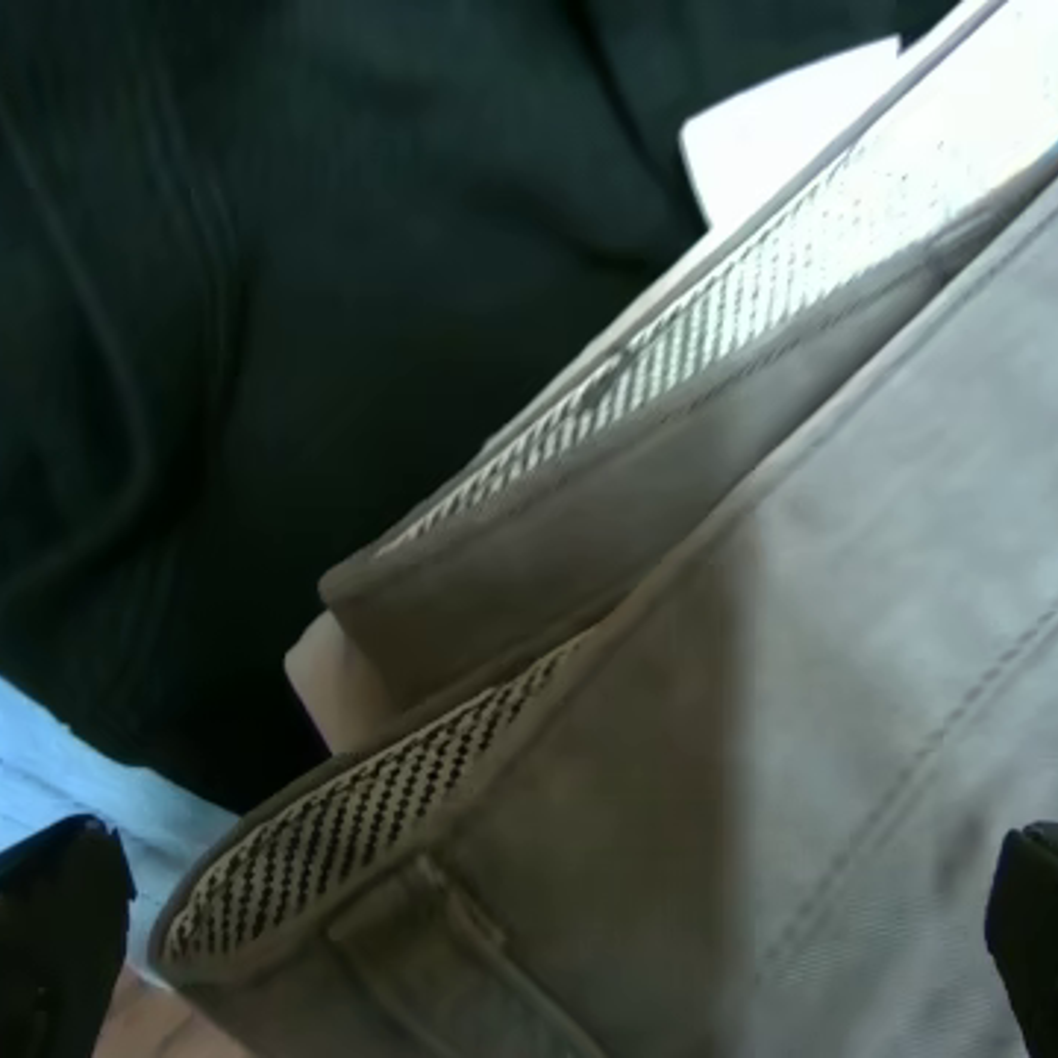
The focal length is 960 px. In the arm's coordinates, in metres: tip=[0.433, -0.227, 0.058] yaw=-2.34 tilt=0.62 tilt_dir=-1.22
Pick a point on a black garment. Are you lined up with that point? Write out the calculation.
Black garment: pixel (133, 268)
Going straight down, the gripper lands at: (556, 875)
Offset right in the picture ≈ -0.046 m
Offset up in the picture ≈ 0.067 m
Picture right, in the arm's axes = (cos(yaw), sin(yaw)) = (cos(-2.34), sin(-2.34)) = (-0.696, -0.718)
Picture up, in the arm's axes = (-sin(yaw), cos(yaw)) = (0.718, -0.696)
Move = offset right · picture right + offset up · picture up = -0.046 · (-0.696, -0.718) + 0.067 · (0.718, -0.696) = (0.080, -0.014) m
New position = tip + move = (0.433, -0.227) + (0.080, -0.014) = (0.513, -0.241) m
Length of the move = √(0.080² + (-0.014)²) = 0.081 m
Lined up (within 0.02 m)? 0.081 ≥ 0.02, so no
